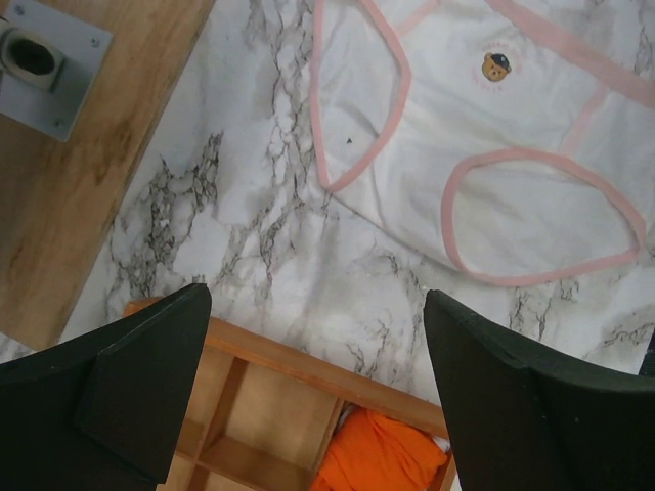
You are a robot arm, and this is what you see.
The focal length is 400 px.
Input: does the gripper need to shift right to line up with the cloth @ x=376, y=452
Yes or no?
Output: yes
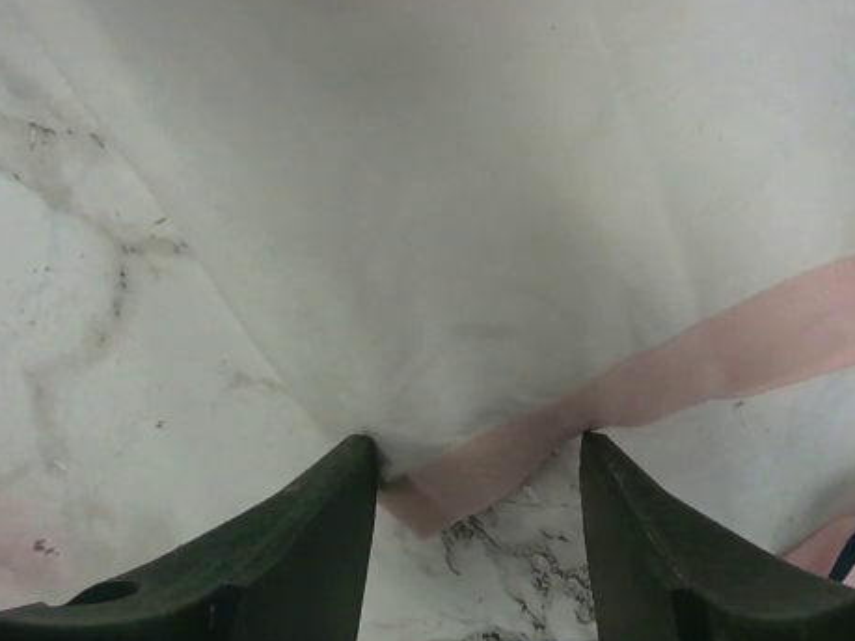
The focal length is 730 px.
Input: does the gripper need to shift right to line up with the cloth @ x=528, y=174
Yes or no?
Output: yes
